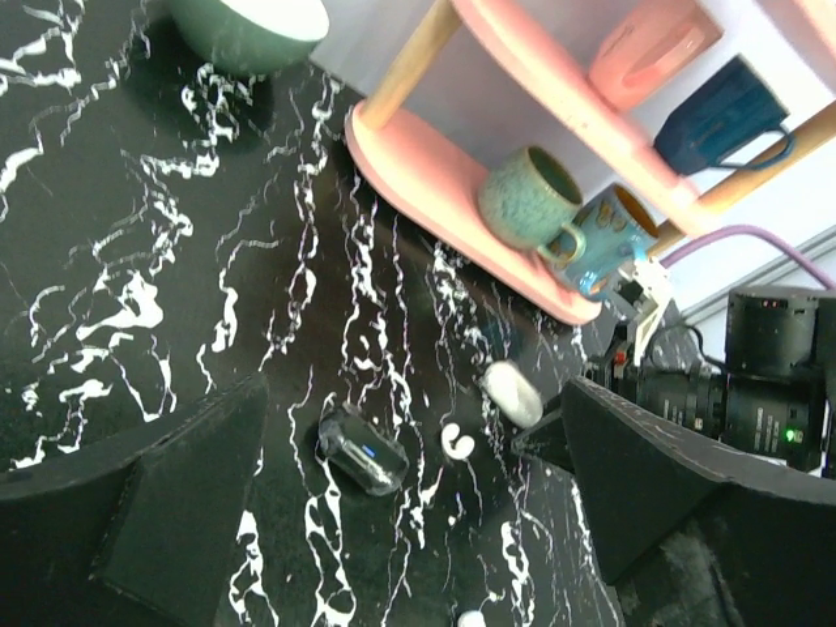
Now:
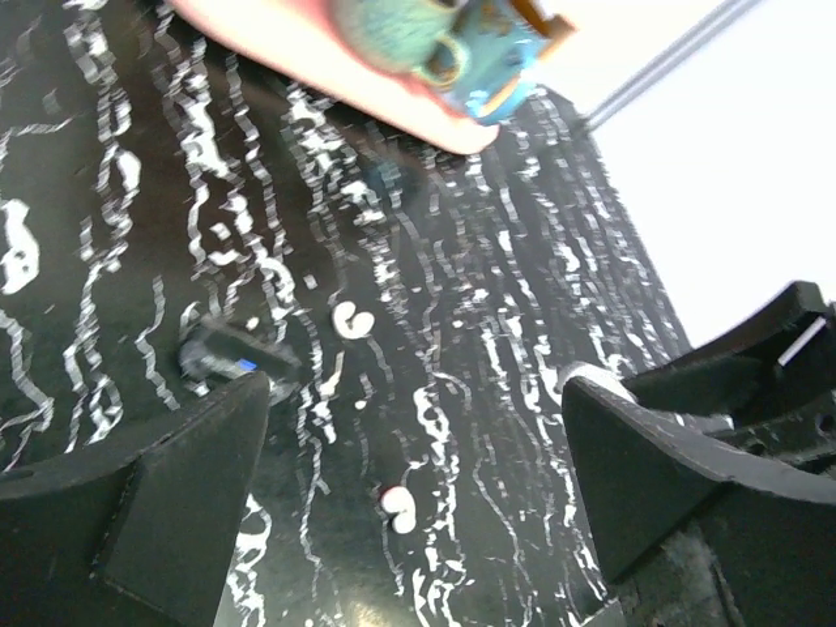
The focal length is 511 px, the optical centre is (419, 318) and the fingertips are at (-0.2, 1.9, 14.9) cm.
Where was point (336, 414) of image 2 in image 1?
[428, 523]
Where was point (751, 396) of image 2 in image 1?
out of view
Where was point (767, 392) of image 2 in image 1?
out of view
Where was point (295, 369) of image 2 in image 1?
[407, 467]
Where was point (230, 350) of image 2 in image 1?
[357, 435]
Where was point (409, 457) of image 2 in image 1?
[488, 587]
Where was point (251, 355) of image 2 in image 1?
[372, 444]
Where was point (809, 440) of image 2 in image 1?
out of view
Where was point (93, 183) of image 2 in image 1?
[286, 286]
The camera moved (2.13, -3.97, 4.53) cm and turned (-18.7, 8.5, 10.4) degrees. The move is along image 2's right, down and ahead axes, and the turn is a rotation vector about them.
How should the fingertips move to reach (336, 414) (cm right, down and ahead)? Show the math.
Match in image 1: (428, 523)
Lens distortion: small
Corrected for the turn = (428, 523) rotated by (18.7, -8.5, -10.4) degrees = (374, 349)
Disparity in y = 349 - 414 = -65 px
Pixels from centre = 349 - 318 = 31 px
Depth = (focal length × move down - pixels from centre × move ahead) / disparity = (511 × (-3.97) - 31 × 4.53) / (-65) = (-2028.67 - 140.43) / (-65) = -2169.1 / (-65) = 33.4 cm
Right of the camera = (x - centre x) × depth / focal length = (336 - 419) × 33.4 / 511 = -5.4 cm
Down from the camera = (y - centre y) × depth / focal length = (414 - 318) × 33.4 / 511 = 6.3 cm
Offset = (right, down, depth) - fingertips = (-5.4, 6.3, 33.4) - (-0.2, 1.9, 14.9) = (-5.2, 4.4, 18.5) cm
Would closing now pinch that exact spot? no
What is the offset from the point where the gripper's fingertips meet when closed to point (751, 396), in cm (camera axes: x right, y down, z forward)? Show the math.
Match in image 1: out of view, so can't triangulate
Depth by eye ≈ 27.7 cm
Right of the camera ≈ 18.2 cm
Down from the camera ≈ 4.3 cm
Offset = (right, down, depth) - fingertips = (18.2, 4.3, 27.7) - (-0.2, 1.9, 14.9) = (18.4, 2.4, 12.8) cm
Would closing now pinch that exact spot? no
